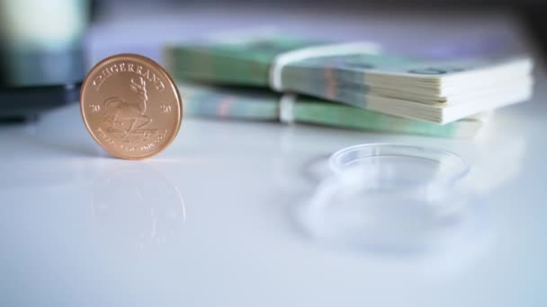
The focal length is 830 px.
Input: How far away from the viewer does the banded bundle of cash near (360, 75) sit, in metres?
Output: 0.268
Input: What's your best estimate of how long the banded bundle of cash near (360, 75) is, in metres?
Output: 0.123
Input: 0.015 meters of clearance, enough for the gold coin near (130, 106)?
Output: No
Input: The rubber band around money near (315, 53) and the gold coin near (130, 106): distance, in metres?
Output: 0.084
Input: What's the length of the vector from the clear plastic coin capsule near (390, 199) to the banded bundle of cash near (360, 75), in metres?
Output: 0.055
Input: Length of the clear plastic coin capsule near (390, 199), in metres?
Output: 0.046
